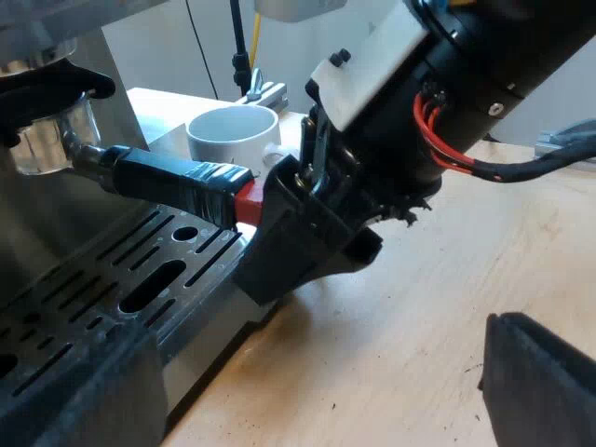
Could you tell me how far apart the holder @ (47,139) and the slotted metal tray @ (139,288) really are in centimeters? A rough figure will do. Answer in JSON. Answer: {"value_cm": 12}
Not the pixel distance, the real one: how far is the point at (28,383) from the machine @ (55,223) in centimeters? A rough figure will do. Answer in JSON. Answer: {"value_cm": 12}
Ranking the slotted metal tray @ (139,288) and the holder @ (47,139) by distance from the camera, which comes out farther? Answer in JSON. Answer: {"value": "slotted metal tray"}
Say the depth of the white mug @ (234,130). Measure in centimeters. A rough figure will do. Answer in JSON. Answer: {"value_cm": 53}
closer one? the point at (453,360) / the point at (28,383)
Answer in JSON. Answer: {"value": "point at (28,383)"}
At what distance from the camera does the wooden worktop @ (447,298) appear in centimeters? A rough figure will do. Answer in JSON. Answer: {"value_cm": 42}
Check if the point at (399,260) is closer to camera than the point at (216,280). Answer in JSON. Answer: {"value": false}
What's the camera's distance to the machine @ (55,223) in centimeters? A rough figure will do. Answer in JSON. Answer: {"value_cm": 39}
